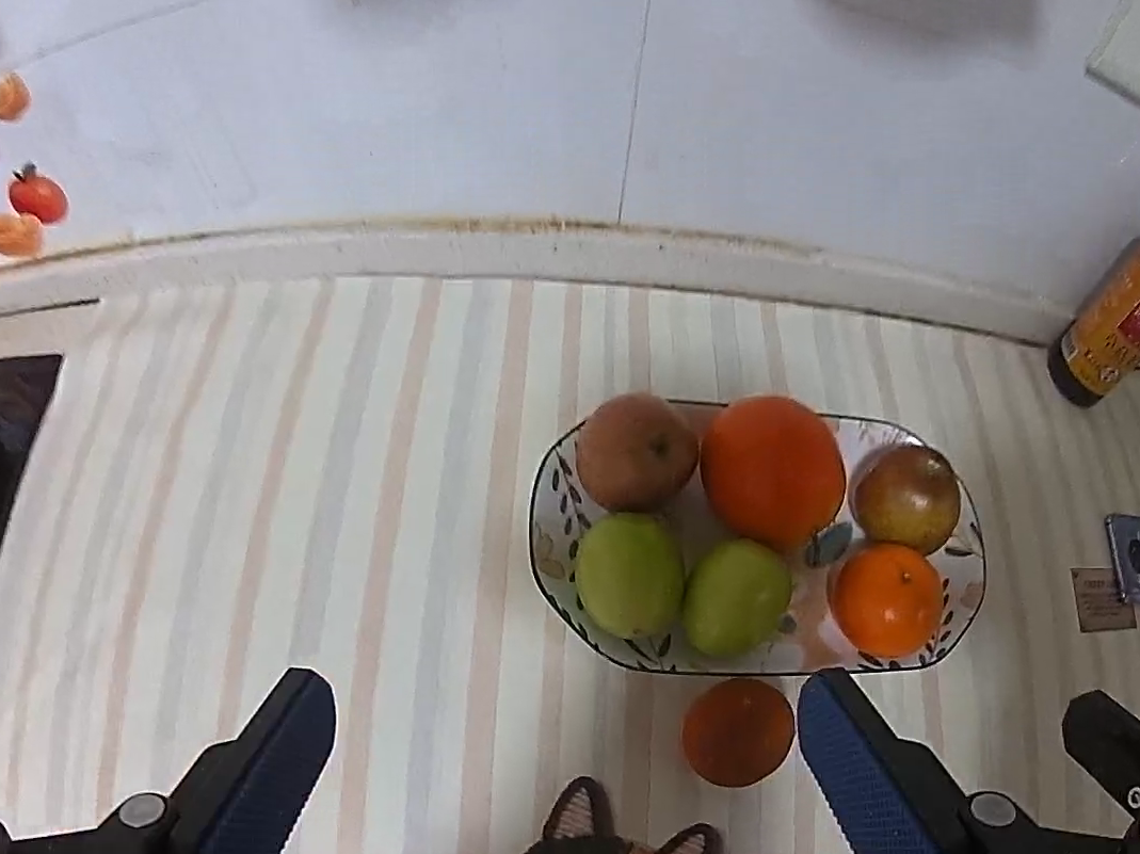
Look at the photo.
[request] Depth of the plate from the viewer? Answer in a sentence.
[reply] In this image, the depth of the plate is roughly 33.0 centimeters.
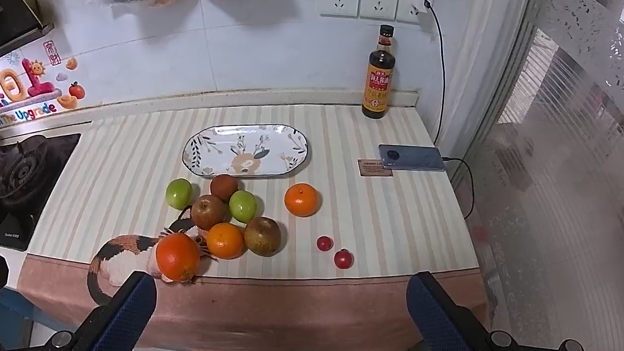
[request] Depth of the striped cloth from the viewer? Answer in a sentence.
[reply] In this image, the depth of the striped cloth is roughly 54.5 centimeters.
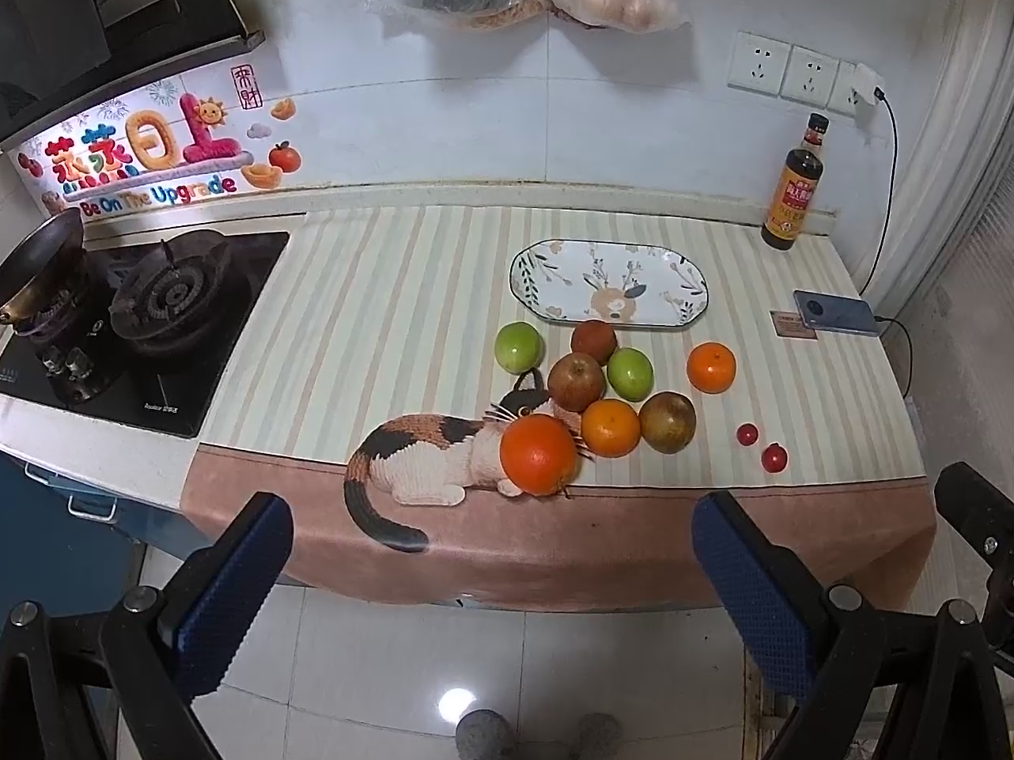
[request] Depth of the small orange at (607,423) from the viewer? Answer in a sentence.
[reply] In this image, the depth of the small orange at (607,423) is roughly 48.3 centimeters.
